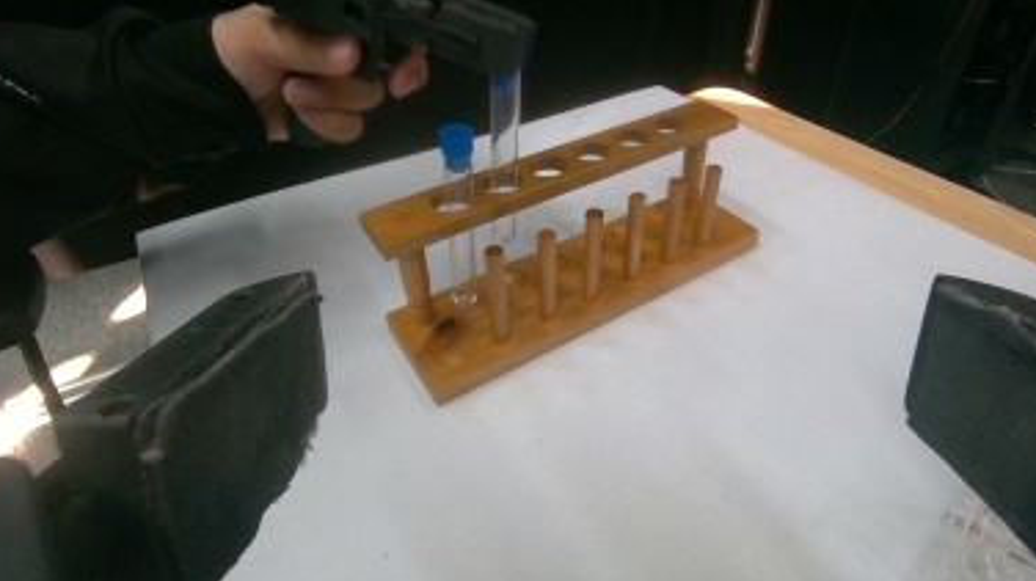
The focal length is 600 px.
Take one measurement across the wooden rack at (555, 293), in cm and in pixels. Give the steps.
Real size: about 20.5 cm
Edges: (393, 311), (715, 197)
Size in the image = sqrt((715 - 393)^2 + (311 - 197)^2) = 342 px
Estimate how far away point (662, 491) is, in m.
0.27
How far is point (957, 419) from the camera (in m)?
0.08
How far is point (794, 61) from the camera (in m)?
1.49
